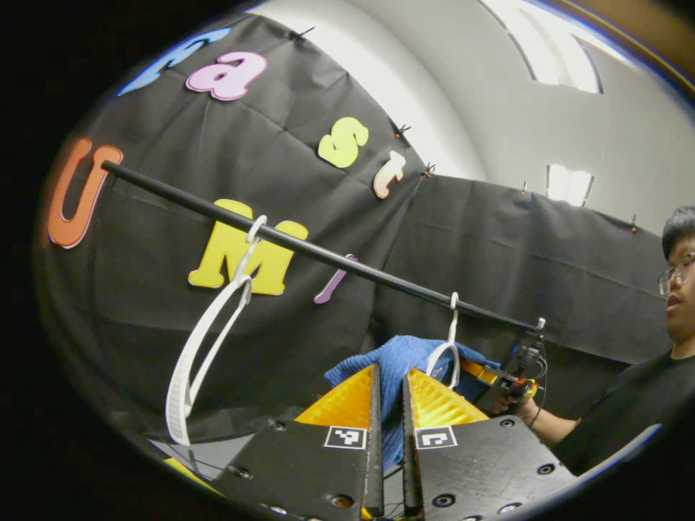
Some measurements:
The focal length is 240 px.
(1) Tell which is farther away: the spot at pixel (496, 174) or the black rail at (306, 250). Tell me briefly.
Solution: Looks like the spot at pixel (496, 174).
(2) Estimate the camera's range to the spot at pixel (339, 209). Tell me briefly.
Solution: 76.9 centimeters or so.
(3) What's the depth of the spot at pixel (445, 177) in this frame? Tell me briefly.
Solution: The camera is 100.7 centimeters from the spot at pixel (445, 177).
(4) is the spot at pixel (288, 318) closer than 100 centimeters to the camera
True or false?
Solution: true
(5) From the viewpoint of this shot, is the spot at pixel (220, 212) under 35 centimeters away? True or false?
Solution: true
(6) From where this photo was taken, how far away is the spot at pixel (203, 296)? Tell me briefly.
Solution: It's about 51.8 centimeters away.
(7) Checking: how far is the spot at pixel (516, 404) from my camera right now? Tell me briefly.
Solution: I'd say 33.0 centimeters.
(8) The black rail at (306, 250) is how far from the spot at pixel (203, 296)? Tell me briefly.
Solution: Estimated: 45.9 centimeters.
